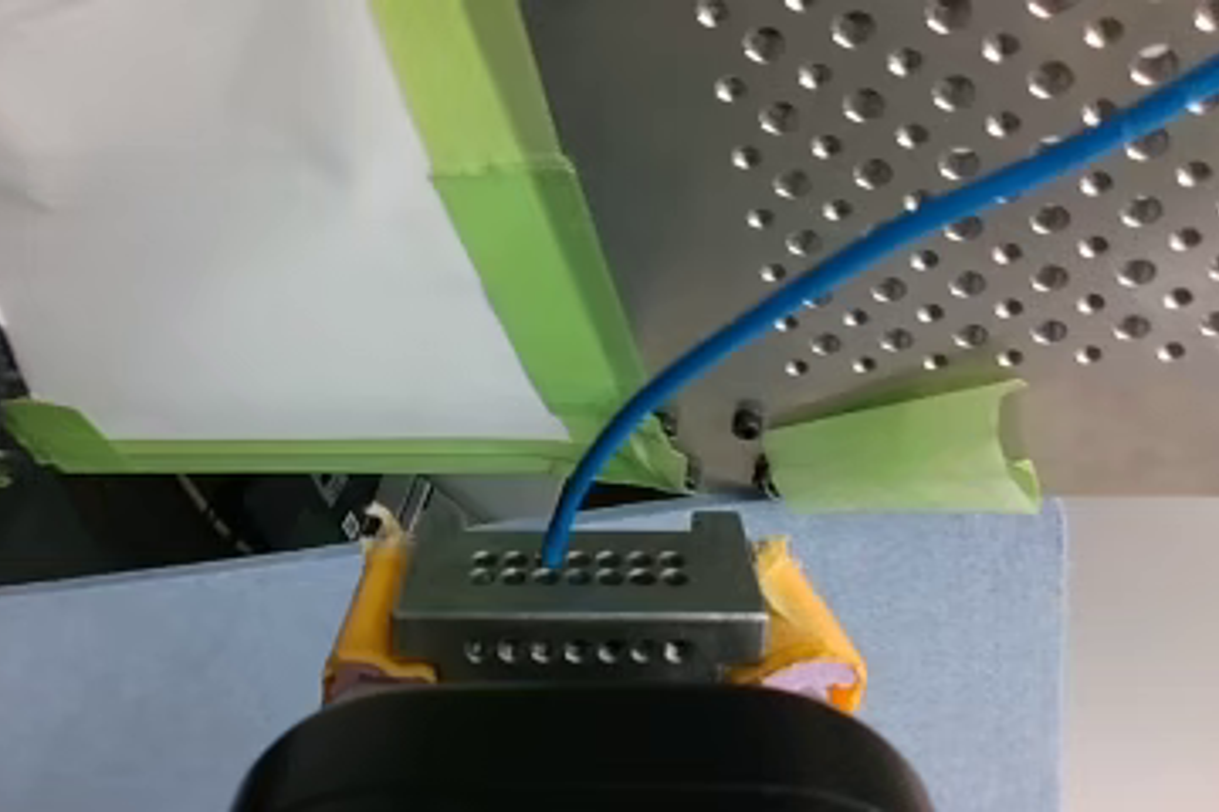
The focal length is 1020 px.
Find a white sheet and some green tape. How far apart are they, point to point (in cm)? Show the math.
White sheet: pixel (154, 150), depth ≈ 33.0 cm
Green tape: pixel (905, 455), depth ≈ 32.5 cm
Offset across the image ≈ 26.0 cm
Depth offset = 33.0 - 32.5 = 0.5 cm
Straight-line distance = √(offset across the image² + depth offset²) = √(26.0² + 0.5²) = 26.0 cm
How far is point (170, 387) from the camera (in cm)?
43.8
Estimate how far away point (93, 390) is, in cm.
46.0
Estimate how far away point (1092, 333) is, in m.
0.280
